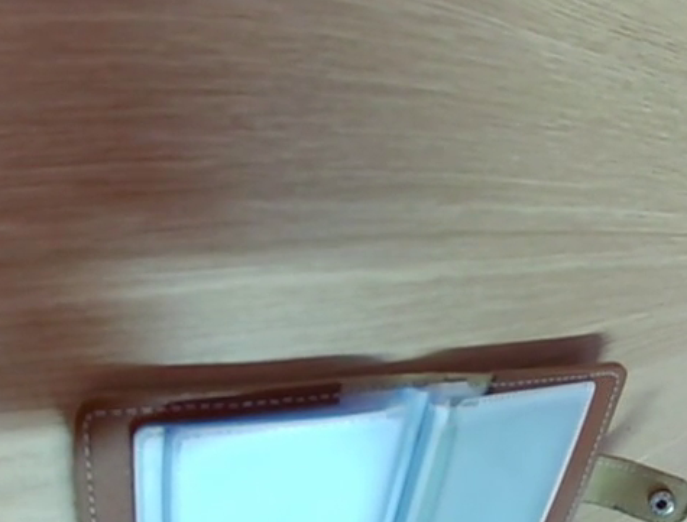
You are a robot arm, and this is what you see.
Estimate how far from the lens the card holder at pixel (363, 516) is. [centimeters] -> 13.7 centimeters
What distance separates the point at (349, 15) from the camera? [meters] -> 0.108 meters
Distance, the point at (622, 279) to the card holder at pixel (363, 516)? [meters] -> 0.106 meters
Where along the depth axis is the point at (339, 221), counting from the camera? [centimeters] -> 12.2 centimeters
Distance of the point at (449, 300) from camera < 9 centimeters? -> Nope
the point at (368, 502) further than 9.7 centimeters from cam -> Yep
